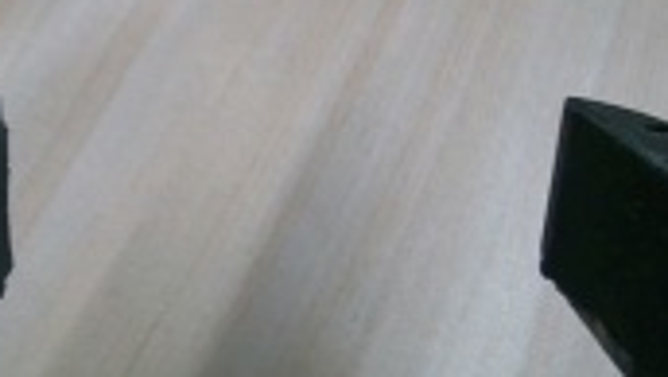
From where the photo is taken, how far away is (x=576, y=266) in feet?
0.291

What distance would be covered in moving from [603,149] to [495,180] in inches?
3.03

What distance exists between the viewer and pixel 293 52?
15.9 centimetres

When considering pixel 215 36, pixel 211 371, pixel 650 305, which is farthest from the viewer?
pixel 215 36

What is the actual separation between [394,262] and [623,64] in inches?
2.62

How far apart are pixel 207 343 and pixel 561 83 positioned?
8.6cm

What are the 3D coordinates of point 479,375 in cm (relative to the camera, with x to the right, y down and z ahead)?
(2.3, 3.0, 14.7)

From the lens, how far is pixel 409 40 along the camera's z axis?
0.166m

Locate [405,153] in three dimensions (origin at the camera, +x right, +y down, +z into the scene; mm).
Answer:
(13, -7, 158)

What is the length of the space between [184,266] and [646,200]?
0.081m

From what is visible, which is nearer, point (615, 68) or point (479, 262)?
point (479, 262)

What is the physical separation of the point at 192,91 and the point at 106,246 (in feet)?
0.107

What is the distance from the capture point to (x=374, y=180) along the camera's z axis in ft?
0.506

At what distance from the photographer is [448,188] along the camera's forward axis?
0.516 feet

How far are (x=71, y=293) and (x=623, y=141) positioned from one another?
0.088 meters

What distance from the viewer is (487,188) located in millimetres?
159

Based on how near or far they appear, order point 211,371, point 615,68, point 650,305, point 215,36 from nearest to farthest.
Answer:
point 650,305 < point 211,371 < point 215,36 < point 615,68

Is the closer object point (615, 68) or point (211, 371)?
point (211, 371)

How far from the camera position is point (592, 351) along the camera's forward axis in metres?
0.154

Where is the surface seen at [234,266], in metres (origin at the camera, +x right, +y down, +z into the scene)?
(-0.017, 0.013, 0.142)

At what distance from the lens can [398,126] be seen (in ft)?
0.522

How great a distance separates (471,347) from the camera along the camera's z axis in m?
0.148

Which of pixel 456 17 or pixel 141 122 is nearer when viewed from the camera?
pixel 141 122
